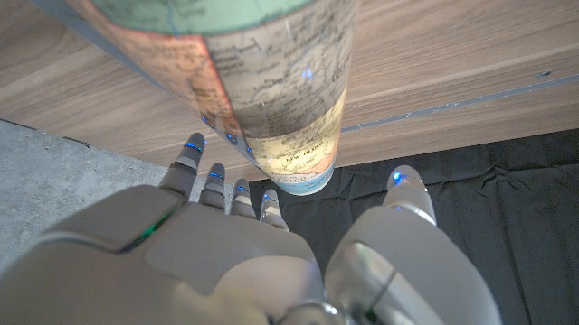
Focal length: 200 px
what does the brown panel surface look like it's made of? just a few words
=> wood or wood-look laminate
For point 167,60 and point 520,162, whose distance to the camera is larger? Answer in JSON.
=> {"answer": "point 520,162"}
How do point 465,197 and the map near 272,82 compare, which is closer to the camera? Answer in JSON.
=> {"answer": "map near 272,82"}
Order point 355,182 and point 522,106 by distance to the camera: which is closest? Answer in JSON.
=> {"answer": "point 522,106"}
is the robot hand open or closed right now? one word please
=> open
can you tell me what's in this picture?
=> a grey robot hand with its fingers spread is near a cylinder covered in a map print, with a wood-grain surface, dark cloth and a patch of grey around it.
Give me the range from the camera to point 518,274. Answer in centimeters. Answer in JSON.
=> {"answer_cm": 51.4}
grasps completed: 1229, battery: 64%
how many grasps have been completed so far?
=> 1229 grasps have been completed so far.
